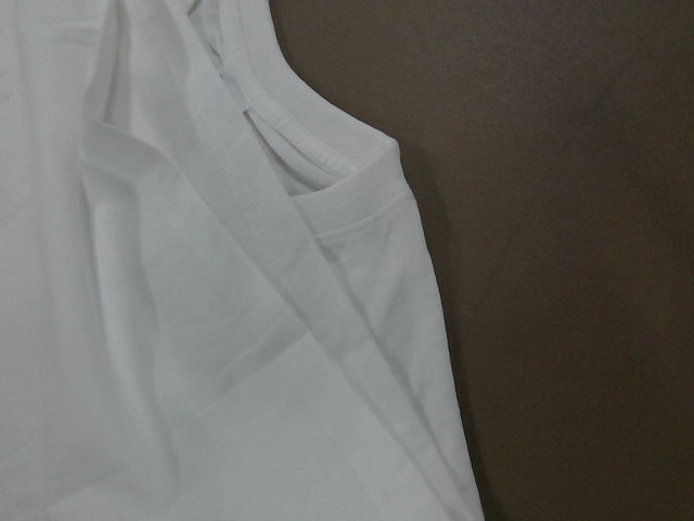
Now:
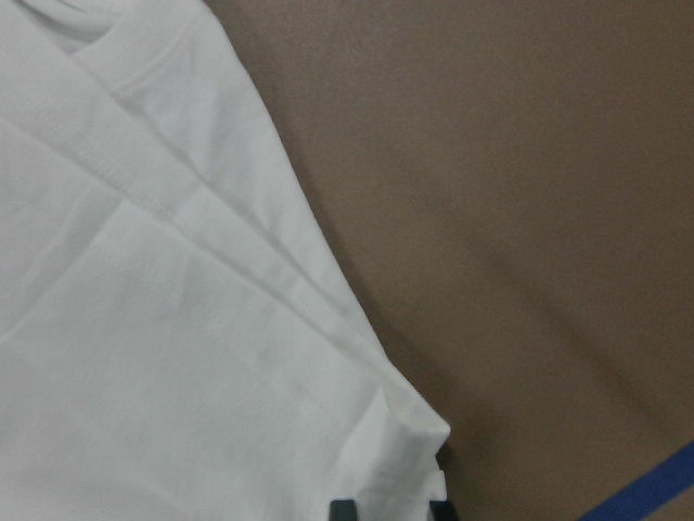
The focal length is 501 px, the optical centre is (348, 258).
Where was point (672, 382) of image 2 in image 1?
out of view
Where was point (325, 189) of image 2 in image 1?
[471, 376]
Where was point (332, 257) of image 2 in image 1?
[463, 438]
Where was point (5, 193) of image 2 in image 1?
[222, 297]
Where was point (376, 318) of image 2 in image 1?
[487, 501]
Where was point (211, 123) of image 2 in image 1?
[390, 290]
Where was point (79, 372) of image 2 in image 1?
[246, 456]
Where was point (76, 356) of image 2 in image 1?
[247, 443]
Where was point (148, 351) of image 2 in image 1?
[300, 459]
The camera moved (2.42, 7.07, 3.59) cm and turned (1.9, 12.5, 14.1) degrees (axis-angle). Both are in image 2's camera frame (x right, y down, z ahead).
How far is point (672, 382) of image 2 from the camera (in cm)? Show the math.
Same point in image 1: out of view, so can't triangulate
Depth by eye ≈ 15.3 cm
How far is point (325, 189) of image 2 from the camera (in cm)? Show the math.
Same point in image 1: (471, 376)
Lens distortion: small
Without the rotation = (471, 376) rotated by (-1.9, -12.5, -14.1) degrees = (387, 370)
Parallax in y = 370 − 189 = 181 px
Pixels from centre = 370 − 258 = 112 px
Depth = (focal length × move down − pixels from centre × move ahead) / parallax = (501 × 7.07 − 112 × 3.59) / 181 = (3542.07 − 402.08) / 181 = 3139.99 / 181 = 17.3 cm
